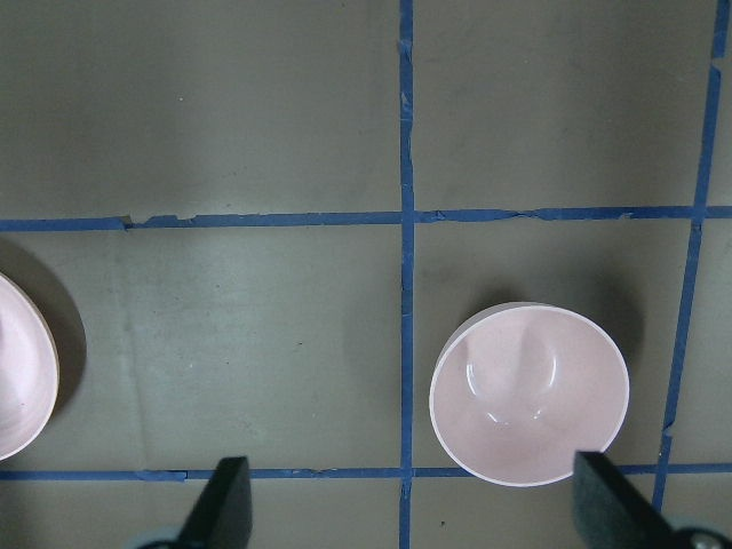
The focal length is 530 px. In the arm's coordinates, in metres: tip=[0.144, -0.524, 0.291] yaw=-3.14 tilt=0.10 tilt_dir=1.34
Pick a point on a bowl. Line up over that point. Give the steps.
Bowl: pixel (528, 396)
Going straight down, the gripper lands at: (390, 280)
Gap right in the image ≈ 0.120 m
Gap up in the image ≈ -0.106 m
Image right, in the arm's axes = (cos(yaw), sin(yaw)) = (cos(-3.14), sin(-3.14)) = (-1.000, -0.002)
Image up, in the arm's axes = (-sin(yaw), cos(yaw)) = (0.002, -1.000)
Move = gap right · image right + gap up · image up = 0.120 · (-1.000, -0.002) + (-0.106) · (0.002, -1.000) = (-0.120, 0.106) m
Target = tip + move = (0.144, -0.524) + (-0.120, 0.106) = (0.024, -0.418) m
Distance to move = √((-0.120)² + 0.106²) = 0.160 m
Lined up to begin with (within 0.02 m)? 0.160 ≥ 0.02, so no
